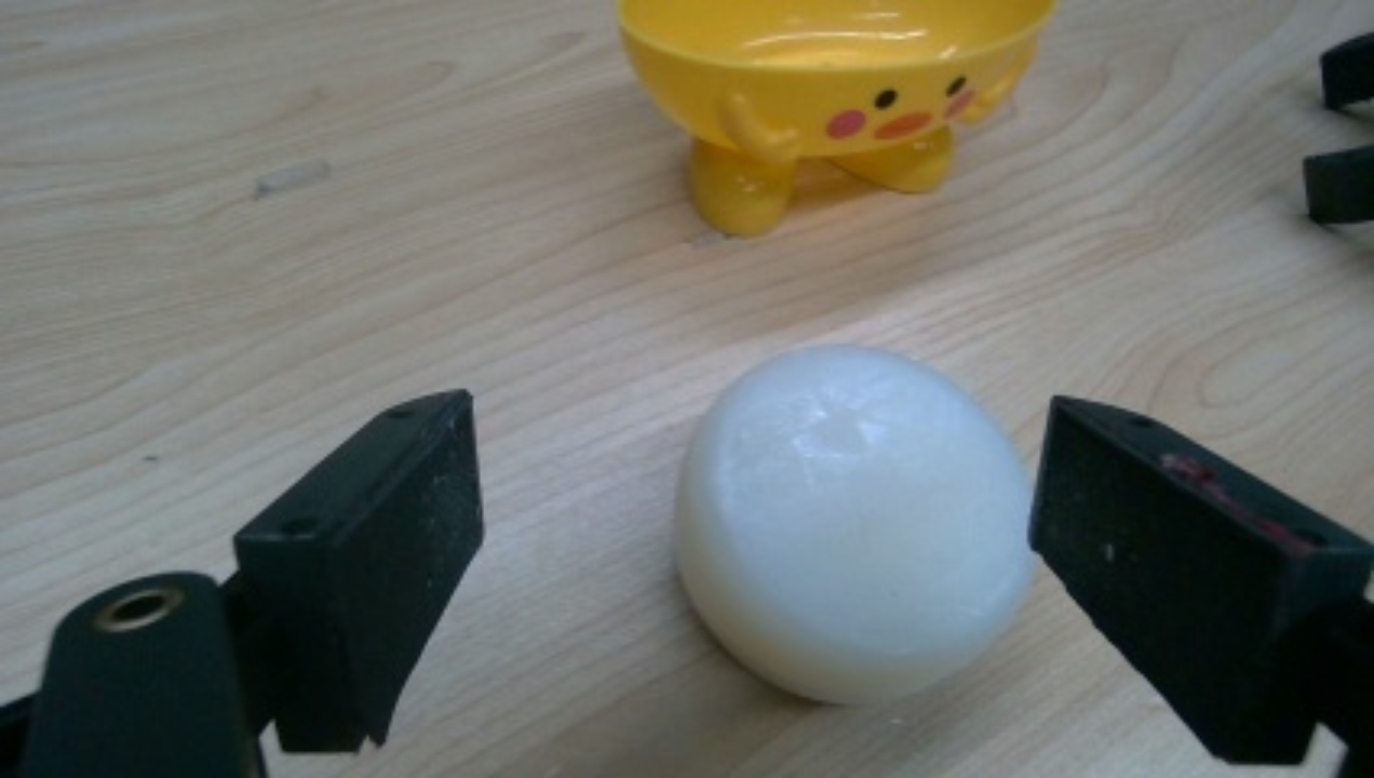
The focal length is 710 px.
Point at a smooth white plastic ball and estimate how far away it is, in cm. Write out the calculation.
Location: (857, 487)
Edge pixels: (853, 348), (853, 701)
Apparent size = 701 − 348 = 353 px
True size ≈ 6.5 cm
Distance from the camera = focal length × true size ÷ apparent size = 710 × 6.5 ÷ 353 = 13.1 cm
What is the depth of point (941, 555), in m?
0.119
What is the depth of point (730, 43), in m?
0.207
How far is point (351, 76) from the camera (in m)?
0.235
